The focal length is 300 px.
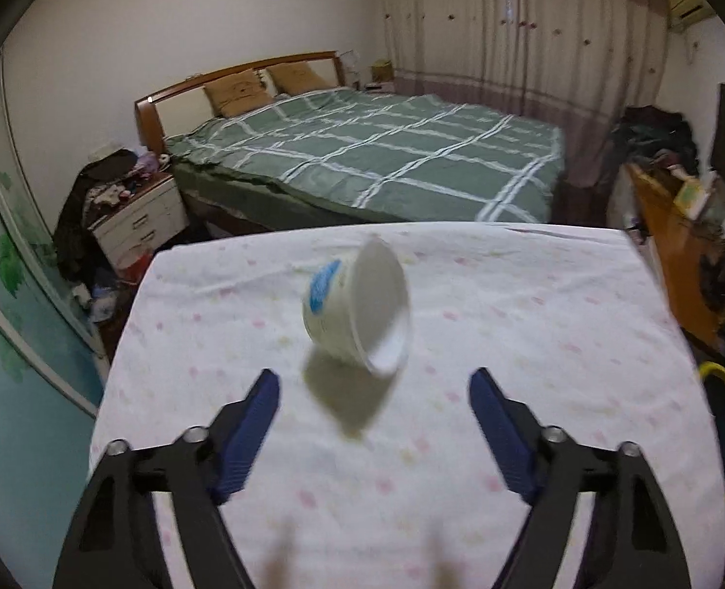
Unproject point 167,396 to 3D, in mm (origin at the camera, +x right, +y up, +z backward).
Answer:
(-160, -83, -195)

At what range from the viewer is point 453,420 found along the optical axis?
0.585 feet

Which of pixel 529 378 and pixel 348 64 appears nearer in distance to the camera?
pixel 529 378

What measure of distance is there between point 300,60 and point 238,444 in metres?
2.879

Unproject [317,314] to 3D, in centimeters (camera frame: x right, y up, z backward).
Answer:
(-2.7, -1.1, -17.3)

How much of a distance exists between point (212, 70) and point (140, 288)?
2.191 meters

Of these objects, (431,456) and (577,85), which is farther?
(577,85)

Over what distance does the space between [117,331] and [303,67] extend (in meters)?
2.355

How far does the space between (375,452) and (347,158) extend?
40.27 inches

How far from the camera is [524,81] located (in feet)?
6.247

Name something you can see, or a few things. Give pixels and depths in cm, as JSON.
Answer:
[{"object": "nightstand", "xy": [140, 221], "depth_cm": 131.4}, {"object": "dotted white cloth", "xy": [519, 328], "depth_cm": 22.5}, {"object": "white paper cup", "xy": [359, 309], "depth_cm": 15.9}, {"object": "green checked bed", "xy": [373, 158], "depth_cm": 98.7}]

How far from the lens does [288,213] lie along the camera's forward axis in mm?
965

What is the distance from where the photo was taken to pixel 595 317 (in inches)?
8.79

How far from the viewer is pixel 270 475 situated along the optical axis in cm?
15.7

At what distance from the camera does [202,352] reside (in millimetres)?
225

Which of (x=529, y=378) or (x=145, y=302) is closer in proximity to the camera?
(x=529, y=378)

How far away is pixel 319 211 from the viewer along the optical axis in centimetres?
86.7

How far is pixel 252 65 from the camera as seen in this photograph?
1.685m
